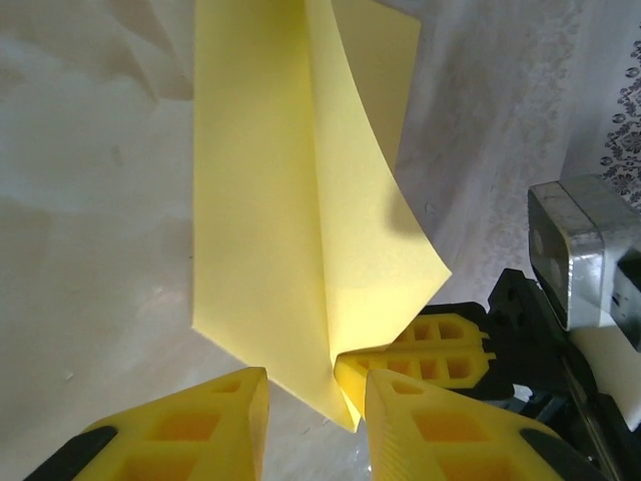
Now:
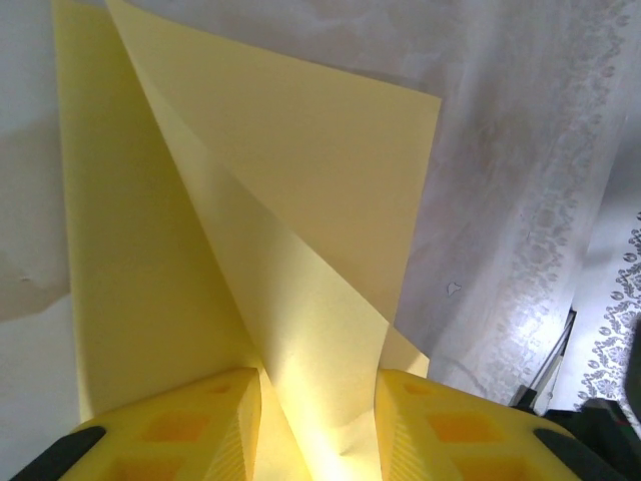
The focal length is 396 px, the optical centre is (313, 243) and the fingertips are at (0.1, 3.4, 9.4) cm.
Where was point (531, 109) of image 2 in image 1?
[489, 71]
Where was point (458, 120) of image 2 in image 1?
[432, 64]
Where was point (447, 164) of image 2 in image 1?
[424, 97]
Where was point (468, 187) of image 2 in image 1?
[440, 122]
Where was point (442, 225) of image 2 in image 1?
[420, 148]
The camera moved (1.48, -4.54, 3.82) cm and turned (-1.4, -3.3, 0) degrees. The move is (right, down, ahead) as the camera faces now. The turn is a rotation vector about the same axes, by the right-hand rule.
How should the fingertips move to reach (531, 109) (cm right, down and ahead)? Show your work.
Same point in image 1: (489, 71)
Lens distortion: small
Corrected for the turn = (489, 71) rotated by (1.4, 3.3, 0) degrees = (519, 54)
Parallax in y = 54 - 109 = -55 px
Pixels from centre = 54 - 243 = -189 px
Depth = (focal length * move down - pixels from centre * move ahead) / parallax = (396 * (-4.54) - (-189) * 3.82) / (-55) = (-1797.84 - (-721.98)) / (-55) = -1075.86 / (-55) = 19.6 cm
Right of the camera = (x - centre x) * depth / focal length = (531 - 313) * 19.6 / 396 = 10.8 cm
Down from the camera = (y - centre y) * depth / focal length = (109 - 243) * 19.6 / 396 = -6.6 cm
Offset = (right, down, depth) - fingertips = (10.8, -6.6, 19.6) - (0.1, 3.4, 9.4) = (10.7, -10.0, 10.2) cm
Between the fingers? no
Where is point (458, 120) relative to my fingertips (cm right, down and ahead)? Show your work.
Same point in image 1: (432, 64)
Lens distortion: small
Corrected for the turn = (432, 64) rotated by (1.4, 3.3, 0) degrees = (459, 49)
Parallax in y = 49 - 120 = -71 px
Pixels from centre = 49 - 243 = -194 px
Depth = (focal length * move down - pixels from centre * move ahead) / parallax = (396 * (-4.54) - (-194) * 3.82) / (-71) = (-1797.84 - (-741.08)) / (-71) = -1056.76 / (-71) = 14.9 cm
Right of the camera = (x - centre x) * depth / focal length = (458 - 313) * 14.9 / 396 = 5.5 cm
Down from the camera = (y - centre y) * depth / focal length = (120 - 243) * 14.9 / 396 = -4.6 cm
Offset = (right, down, depth) - fingertips = (5.5, -4.6, 14.9) - (0.1, 3.4, 9.4) = (5.4, -8.0, 5.5) cm
Between the fingers? no
